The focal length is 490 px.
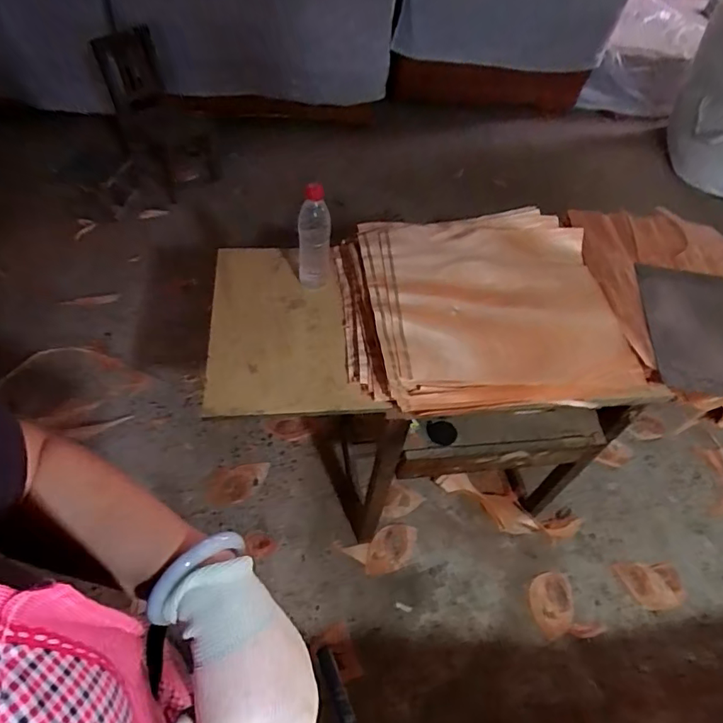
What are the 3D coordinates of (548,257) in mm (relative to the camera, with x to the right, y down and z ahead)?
(410, -229, 1069)

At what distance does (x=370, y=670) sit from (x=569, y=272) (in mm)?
1074

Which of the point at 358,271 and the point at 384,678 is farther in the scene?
the point at 384,678

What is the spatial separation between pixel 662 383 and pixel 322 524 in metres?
0.978

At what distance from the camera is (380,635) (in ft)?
4.207

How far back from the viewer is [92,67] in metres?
2.228

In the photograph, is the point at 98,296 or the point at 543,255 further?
the point at 98,296

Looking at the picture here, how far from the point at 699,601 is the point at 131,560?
1663mm

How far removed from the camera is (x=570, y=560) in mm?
1460

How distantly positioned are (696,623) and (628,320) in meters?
0.996

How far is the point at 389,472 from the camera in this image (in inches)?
41.38

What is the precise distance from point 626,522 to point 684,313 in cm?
84.8

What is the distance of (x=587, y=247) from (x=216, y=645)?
1.081 m

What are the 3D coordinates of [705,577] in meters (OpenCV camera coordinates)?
(1.031, 0.649, 1.462)

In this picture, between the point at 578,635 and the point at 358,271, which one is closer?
the point at 358,271

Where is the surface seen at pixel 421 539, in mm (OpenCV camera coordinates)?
(178, 531, 1453)

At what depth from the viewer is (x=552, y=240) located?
3.538ft

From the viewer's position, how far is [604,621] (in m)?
1.363

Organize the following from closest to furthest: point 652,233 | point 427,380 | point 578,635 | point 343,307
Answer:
point 427,380 < point 343,307 < point 652,233 < point 578,635

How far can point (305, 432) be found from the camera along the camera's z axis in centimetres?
166.1

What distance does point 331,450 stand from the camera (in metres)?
1.634

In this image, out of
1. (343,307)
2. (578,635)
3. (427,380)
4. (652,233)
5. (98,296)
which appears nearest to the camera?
(427,380)

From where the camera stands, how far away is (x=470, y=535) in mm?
1477
